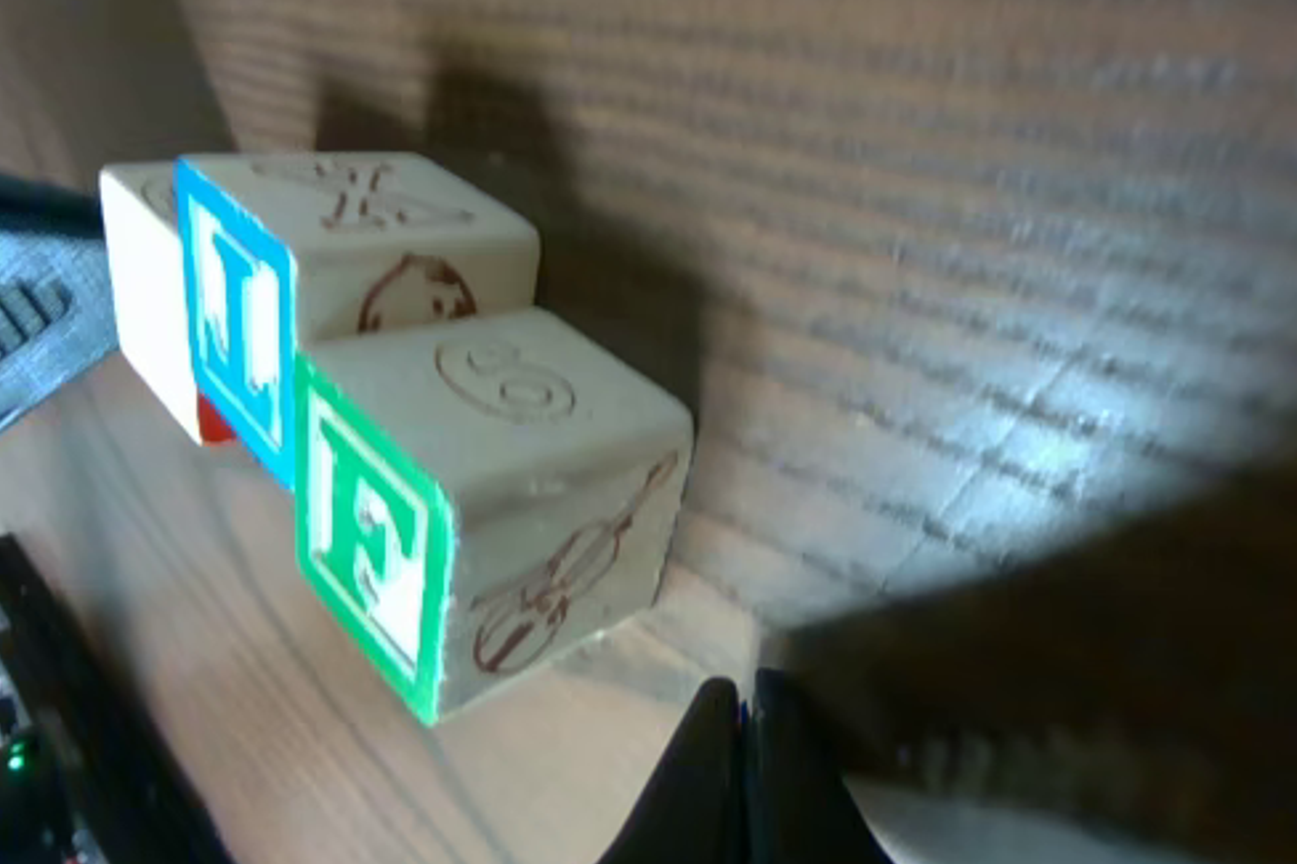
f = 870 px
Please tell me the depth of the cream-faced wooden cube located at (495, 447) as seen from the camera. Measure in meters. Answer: 0.079
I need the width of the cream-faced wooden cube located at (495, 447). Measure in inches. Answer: 1.7
